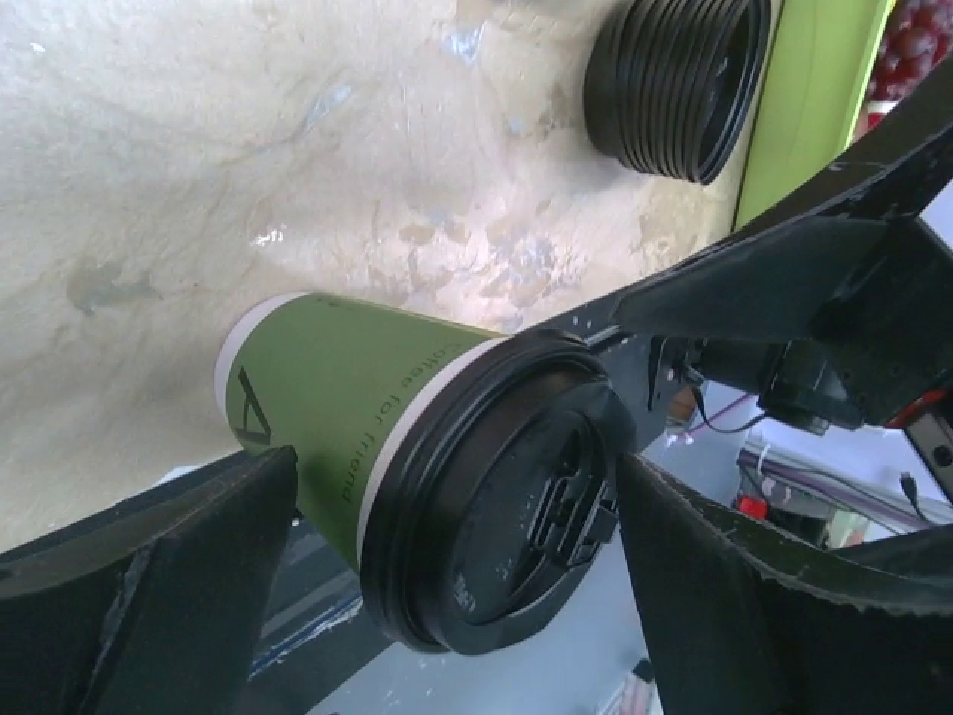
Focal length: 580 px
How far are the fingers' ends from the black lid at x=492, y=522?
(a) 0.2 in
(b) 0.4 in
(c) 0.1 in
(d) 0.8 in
(d)
